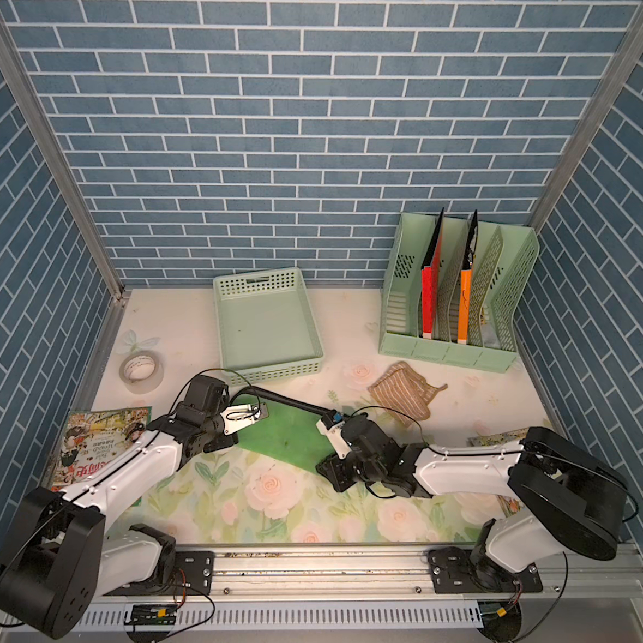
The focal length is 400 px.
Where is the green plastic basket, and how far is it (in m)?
(266, 331), 1.127 m
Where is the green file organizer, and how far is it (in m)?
(461, 284), 0.867 m
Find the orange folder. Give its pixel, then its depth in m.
(467, 271), 0.847 m
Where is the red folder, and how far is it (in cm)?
(429, 278), 88.8 cm
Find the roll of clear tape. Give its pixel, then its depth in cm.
(142, 372), 103.0 cm
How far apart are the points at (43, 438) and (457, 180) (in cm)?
115.9
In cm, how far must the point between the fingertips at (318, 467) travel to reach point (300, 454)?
4.7
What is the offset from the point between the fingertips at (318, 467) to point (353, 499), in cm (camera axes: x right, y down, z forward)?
7.1, 5.5, -3.5
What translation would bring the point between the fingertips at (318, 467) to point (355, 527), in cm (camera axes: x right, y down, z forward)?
7.1, 9.9, -6.3
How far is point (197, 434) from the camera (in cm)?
65.4
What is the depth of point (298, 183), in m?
1.003
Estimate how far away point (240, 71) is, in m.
0.811
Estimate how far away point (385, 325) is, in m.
1.161
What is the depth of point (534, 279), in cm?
110.1
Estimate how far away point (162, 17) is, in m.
0.741
